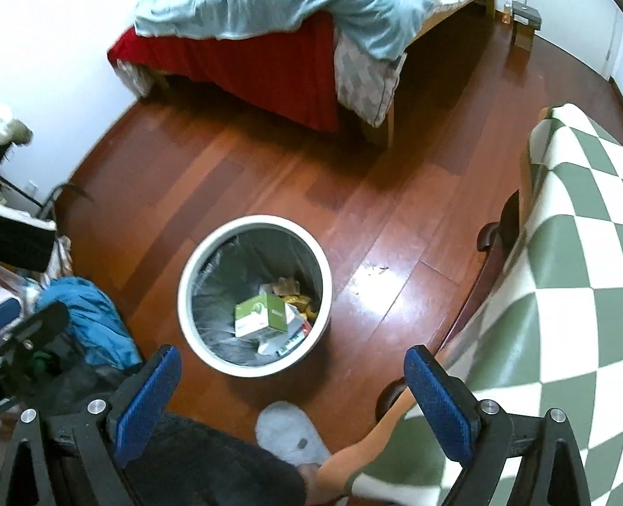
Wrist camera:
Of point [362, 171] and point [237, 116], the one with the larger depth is point [237, 116].
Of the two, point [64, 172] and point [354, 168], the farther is point [64, 172].
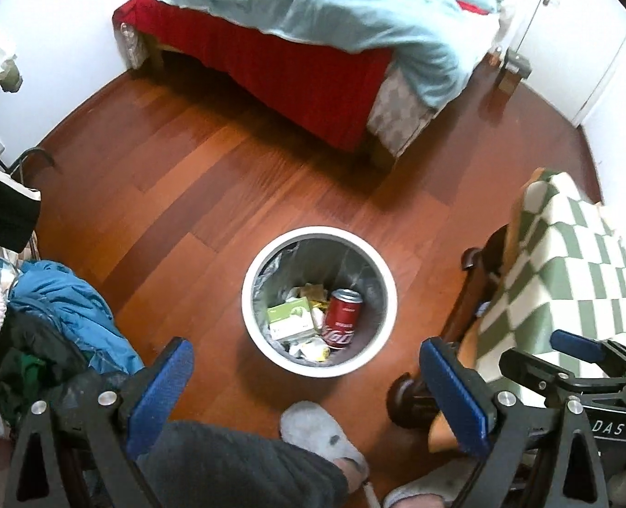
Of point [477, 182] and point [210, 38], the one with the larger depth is point [477, 182].
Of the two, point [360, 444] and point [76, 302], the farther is point [360, 444].
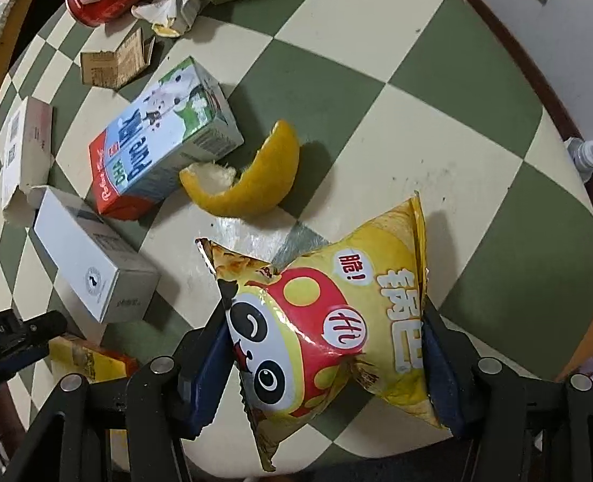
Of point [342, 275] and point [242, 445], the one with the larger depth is point [242, 445].
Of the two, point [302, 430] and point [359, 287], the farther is point [302, 430].
